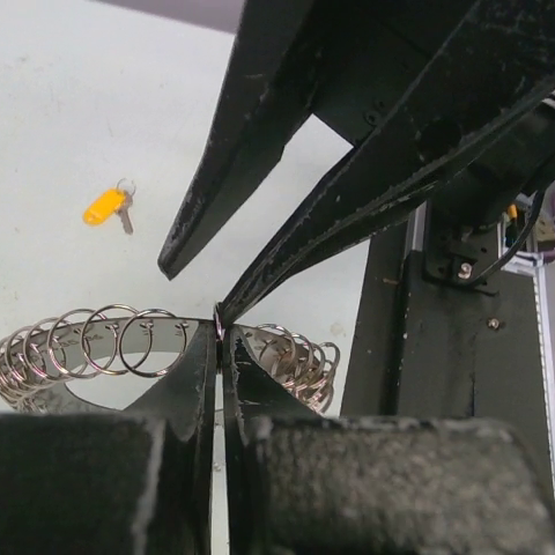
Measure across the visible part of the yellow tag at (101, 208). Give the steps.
Actual size ≈ 4.8 cm
Opposite edges: (86, 222), (122, 191)
Size in pixels = √((122 - 86)² + (222 - 191)²) = 48 px
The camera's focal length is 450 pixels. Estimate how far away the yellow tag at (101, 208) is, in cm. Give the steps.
Depth = focal length · actual size / size in pixels = 450 · 4.8 / 48 = 45.0 cm
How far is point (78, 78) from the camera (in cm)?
55.8
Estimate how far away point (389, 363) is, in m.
0.382
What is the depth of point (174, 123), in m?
0.524
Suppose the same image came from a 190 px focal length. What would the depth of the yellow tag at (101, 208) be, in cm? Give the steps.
Depth = focal length · actual size / size in pixels = 190 · 4.8 / 48 = 19.0 cm
